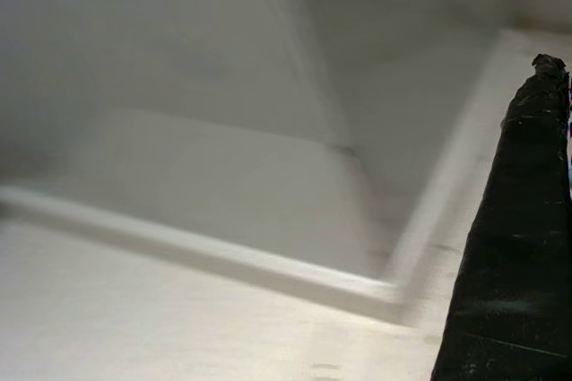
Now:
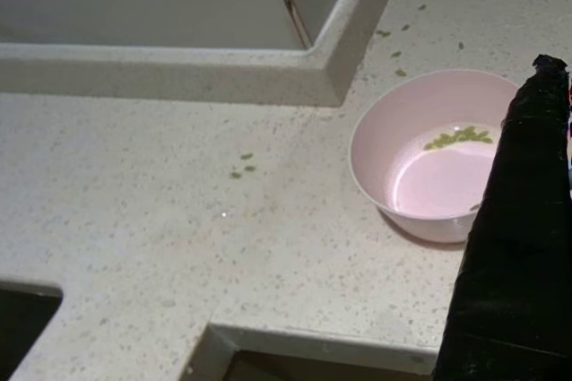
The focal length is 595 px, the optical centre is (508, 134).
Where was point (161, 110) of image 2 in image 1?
[256, 300]
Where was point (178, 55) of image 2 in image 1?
[279, 264]
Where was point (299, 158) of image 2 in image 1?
[363, 377]
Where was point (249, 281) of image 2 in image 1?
out of view
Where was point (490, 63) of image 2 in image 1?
hidden
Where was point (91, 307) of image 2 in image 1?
out of view
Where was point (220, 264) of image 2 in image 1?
out of view
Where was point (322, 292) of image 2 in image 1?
out of view
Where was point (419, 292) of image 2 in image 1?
out of view
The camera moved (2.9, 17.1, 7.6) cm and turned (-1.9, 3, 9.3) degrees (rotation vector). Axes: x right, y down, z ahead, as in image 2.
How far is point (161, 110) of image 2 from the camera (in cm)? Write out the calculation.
Match in image 1: (256, 300)
Lens distortion: small
Corrected for the turn = (256, 300) rotated by (1.9, -3, -9.3) degrees = (251, 324)
Disparity in y = 324 - 110 = 214 px
Pixels from centre = 324 - 134 = 190 px
Depth = (focal length * move down - pixels from centre * move ahead) / disparity = (595 * 17.1 - 190 * 7.6) / 214 = (10174.5 - 1444) / 214 = 8730.5 / 214 = 40.8 cm
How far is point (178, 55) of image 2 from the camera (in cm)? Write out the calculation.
Match in image 1: (279, 264)
Lens distortion: small
Corrected for the turn = (279, 264) rotated by (1.9, -3, -9.3) degrees = (268, 284)
Disparity in y = 284 - 55 = 229 px
Pixels from centre = 284 - 134 = 150 px
Depth = (focal length * move down - pixels from centre * move ahead) / disparity = (595 * 17.1 - 150 * 7.6) / 229 = (10174.5 - 1140) / 229 = 9034.5 / 229 = 39.5 cm
